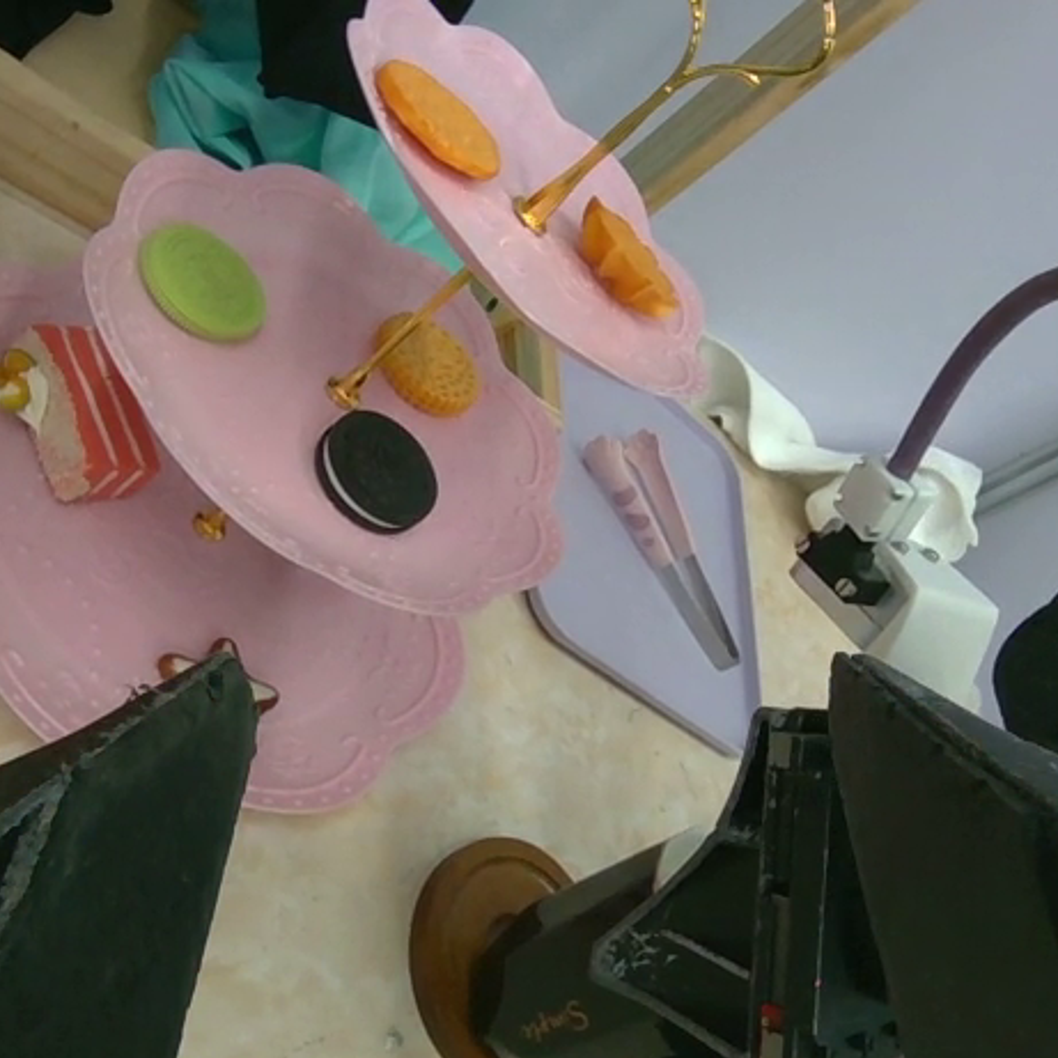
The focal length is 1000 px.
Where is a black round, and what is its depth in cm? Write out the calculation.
Location: (370, 460)
Opposite edges: (331, 428), (421, 519)
Apparent size = √((421 − 331)² + (519 − 428)²) = 128 px
True size ≈ 4.4 cm
Distance from the camera = focal length × true size ÷ apparent size = 1000 × 4.4 ÷ 128 = 34.4 cm
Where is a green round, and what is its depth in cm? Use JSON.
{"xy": [203, 281], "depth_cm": 33.4}
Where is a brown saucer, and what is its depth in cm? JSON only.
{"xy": [499, 873], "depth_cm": 44.8}
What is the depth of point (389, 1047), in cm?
38.1
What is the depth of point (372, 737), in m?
0.426
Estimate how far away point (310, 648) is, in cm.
43.6
